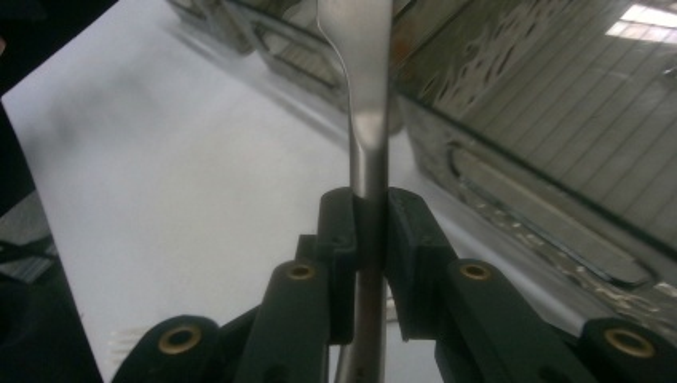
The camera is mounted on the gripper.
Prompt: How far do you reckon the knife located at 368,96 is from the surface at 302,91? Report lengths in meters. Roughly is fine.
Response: roughly 0.20 m

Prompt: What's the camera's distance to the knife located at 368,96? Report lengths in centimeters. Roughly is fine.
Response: roughly 10 cm

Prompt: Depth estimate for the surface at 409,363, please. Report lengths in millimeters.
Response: roughly 173 mm

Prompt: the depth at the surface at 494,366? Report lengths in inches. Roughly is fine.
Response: roughly 2 in

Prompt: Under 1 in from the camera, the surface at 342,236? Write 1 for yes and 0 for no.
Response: 0

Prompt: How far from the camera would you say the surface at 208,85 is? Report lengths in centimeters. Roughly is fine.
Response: roughly 33 cm

